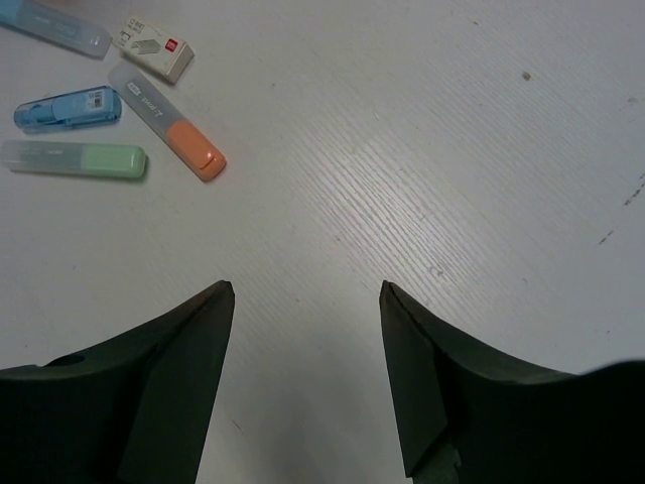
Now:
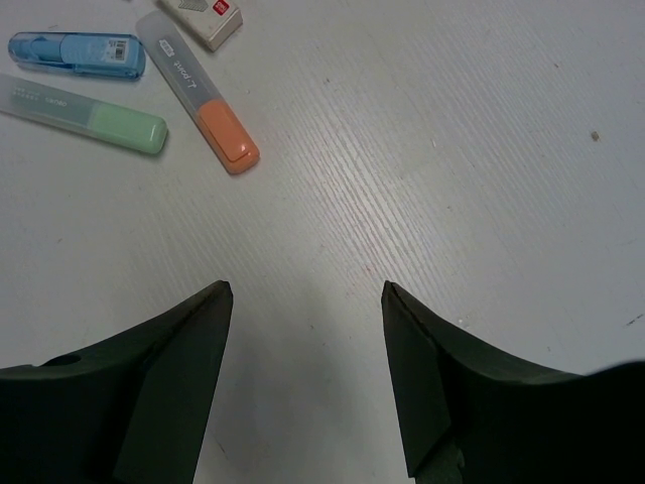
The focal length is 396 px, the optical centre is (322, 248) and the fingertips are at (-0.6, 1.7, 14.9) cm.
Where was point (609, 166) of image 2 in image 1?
[546, 100]
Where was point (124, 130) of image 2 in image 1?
[109, 162]
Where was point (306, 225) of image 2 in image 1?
[277, 211]
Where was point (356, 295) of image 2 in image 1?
[332, 265]
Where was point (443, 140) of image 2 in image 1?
[385, 111]
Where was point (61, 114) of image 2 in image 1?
[60, 161]
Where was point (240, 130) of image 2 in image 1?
[204, 141]
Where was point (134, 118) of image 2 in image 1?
[116, 151]
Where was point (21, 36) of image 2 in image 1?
[22, 108]
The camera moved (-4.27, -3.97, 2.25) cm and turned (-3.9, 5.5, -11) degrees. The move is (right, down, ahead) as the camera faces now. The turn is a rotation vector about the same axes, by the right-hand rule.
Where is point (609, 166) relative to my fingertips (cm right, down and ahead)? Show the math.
In image 1: (546, 100)
Lens distortion: small
Without the rotation = (546, 100) rotated by (3.9, -5.5, 11) degrees = (528, 118)
Disparity in x = 528 - 609 = -81 px
Pixels from centre = 528 - 322 = 206 px
Depth = (focal length * move right - pixels from centre * move ahead) / disparity = (396 * (-4.27) - 206 * 2.25) / (-81) = (-1690.92 - 463.5) / (-81) = -2154.42 / (-81) = 26.6 cm
Right of the camera: about 19.6 cm
Down from the camera: about -5.5 cm
Offset = (right, down, depth) - fingertips = (19.6, -5.5, 26.6) - (-0.6, 1.7, 14.9) = (20.2, -7.2, 11.7) cm
Between the fingers? no
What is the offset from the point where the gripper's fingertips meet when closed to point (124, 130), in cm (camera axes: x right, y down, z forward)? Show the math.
In image 1: (109, 162)
Lens distortion: small
Without the rotation = (109, 162) rotated by (3.9, -5.5, 11) degrees = (77, 81)
Disparity in y = 81 - 130 = -49 px
Pixels from centre = 81 - 248 = -167 px
Depth = (focal length * move down - pixels from centre * move ahead) / disparity = (396 * (-3.97) - (-167) * 2.25) / (-49) = (-1572.12 - (-375.75)) / (-49) = -1196.37 / (-49) = 24.4 cm
Right of the camera: about -12.4 cm
Down from the camera: about -7.3 cm
Offset = (right, down, depth) - fingertips = (-12.4, -7.3, 24.4) - (-0.6, 1.7, 14.9) = (-11.8, -9.0, 9.5) cm
Between the fingers? no
